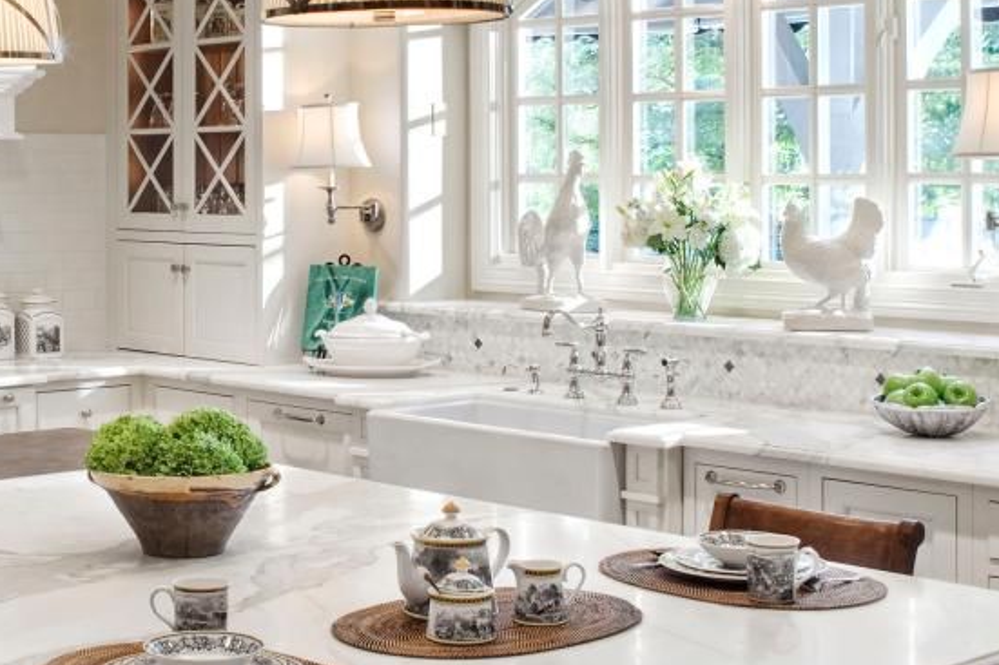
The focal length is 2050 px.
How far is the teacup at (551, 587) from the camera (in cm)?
285.7
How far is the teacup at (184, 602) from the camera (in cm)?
270.1
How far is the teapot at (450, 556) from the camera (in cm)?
288.3
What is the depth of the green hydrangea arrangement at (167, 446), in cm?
334.2
